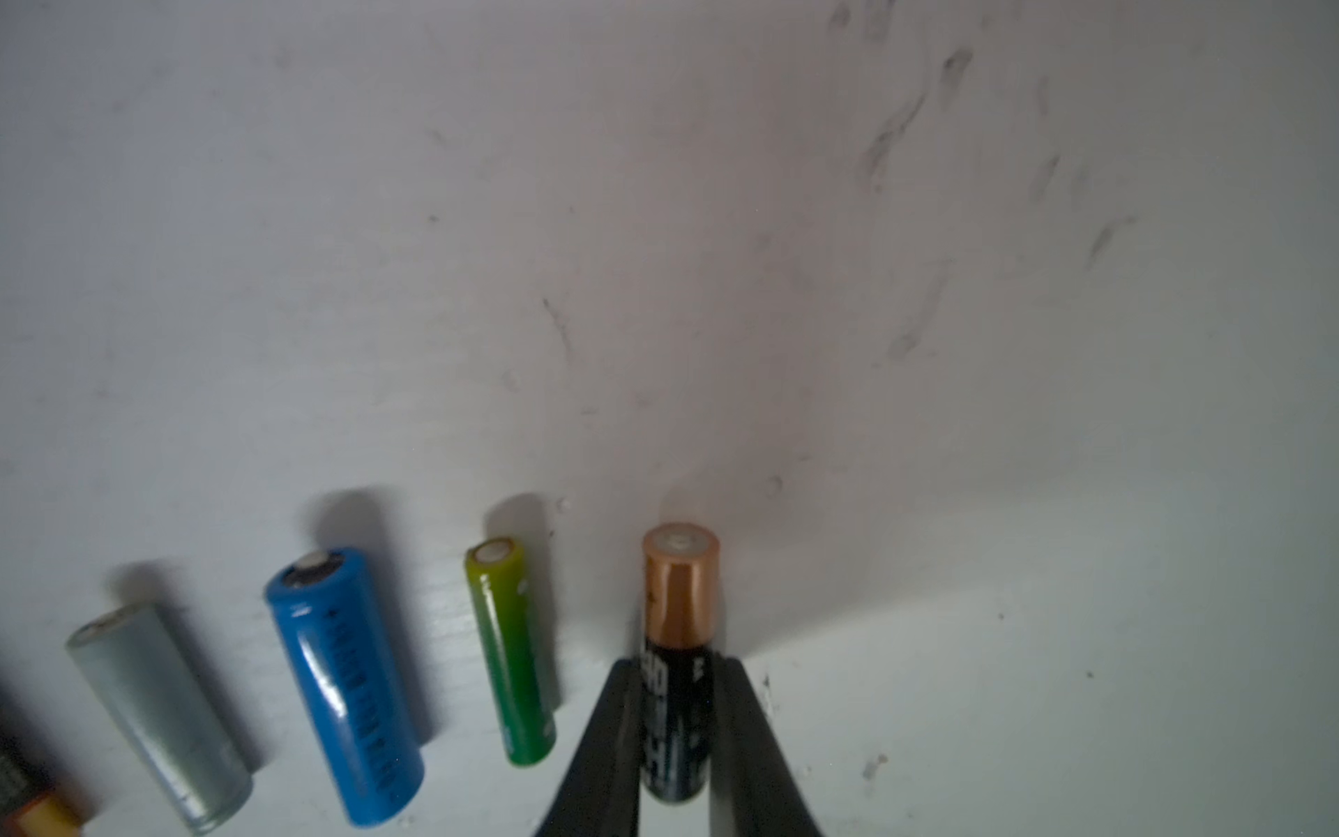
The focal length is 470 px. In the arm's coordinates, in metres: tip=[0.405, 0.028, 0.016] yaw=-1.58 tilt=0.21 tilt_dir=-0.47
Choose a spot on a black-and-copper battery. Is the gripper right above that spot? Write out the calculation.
Black-and-copper battery: pixel (678, 602)
Spot straight below the gripper: (671, 683)
Gap right in the picture ≈ 0.001 m
Gap up in the picture ≈ 0.024 m
Picture right, in the arm's axes = (cos(yaw), sin(yaw)) = (cos(-1.58), sin(-1.58)) = (-0.009, -1.000)
Picture up, in the arm's axes = (-sin(yaw), cos(yaw)) = (1.000, -0.009)
Move = gap right · picture right + gap up · picture up = 0.001 · (-0.009, -1.000) + 0.024 · (1.000, -0.009) = (0.024, -0.001) m
Target = tip + move = (0.405, 0.028) + (0.024, -0.001) = (0.429, 0.027) m
Distance to move = √(0.024² + (-0.001)²) = 0.024 m
Lined up (within 0.02 m)? 0.024 ≥ 0.02, so no
